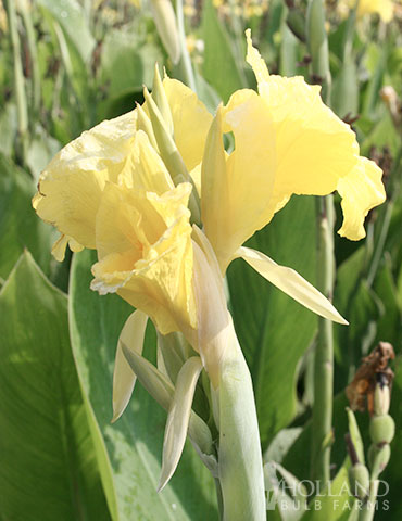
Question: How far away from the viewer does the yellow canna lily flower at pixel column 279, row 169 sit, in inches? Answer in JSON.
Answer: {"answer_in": 16.1}

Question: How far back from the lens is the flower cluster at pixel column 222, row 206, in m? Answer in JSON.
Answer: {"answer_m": 0.399}

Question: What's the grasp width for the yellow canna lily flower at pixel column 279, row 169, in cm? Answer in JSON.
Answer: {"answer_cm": 7.2}

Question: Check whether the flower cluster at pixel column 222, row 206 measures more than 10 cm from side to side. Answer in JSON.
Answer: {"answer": true}

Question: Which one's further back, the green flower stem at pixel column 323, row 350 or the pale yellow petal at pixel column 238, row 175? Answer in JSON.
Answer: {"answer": "green flower stem"}

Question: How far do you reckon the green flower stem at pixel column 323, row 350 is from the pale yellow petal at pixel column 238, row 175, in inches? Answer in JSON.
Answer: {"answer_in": 9.4}

